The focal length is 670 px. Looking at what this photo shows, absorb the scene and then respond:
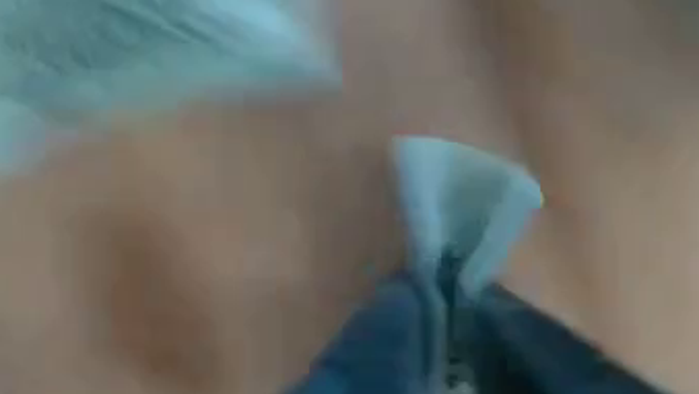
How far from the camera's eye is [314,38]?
0.101m

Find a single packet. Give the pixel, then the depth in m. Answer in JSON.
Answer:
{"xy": [462, 205], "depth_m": 0.105}

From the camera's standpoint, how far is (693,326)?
0.370 feet

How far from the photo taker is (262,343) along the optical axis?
11.0cm

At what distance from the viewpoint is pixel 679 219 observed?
108 mm

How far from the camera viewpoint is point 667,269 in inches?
4.33

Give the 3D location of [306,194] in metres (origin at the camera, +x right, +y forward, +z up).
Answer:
(-0.007, 0.105, 0.000)

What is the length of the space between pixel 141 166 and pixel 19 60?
0.024 meters

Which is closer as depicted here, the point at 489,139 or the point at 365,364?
the point at 365,364

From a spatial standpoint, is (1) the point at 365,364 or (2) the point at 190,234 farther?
(2) the point at 190,234

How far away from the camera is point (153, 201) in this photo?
10.5cm

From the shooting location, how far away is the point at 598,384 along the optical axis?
0.068 meters

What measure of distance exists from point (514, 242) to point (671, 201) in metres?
0.027

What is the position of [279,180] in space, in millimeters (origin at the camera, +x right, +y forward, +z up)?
(-11, 105, 3)

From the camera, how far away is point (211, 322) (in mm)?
109
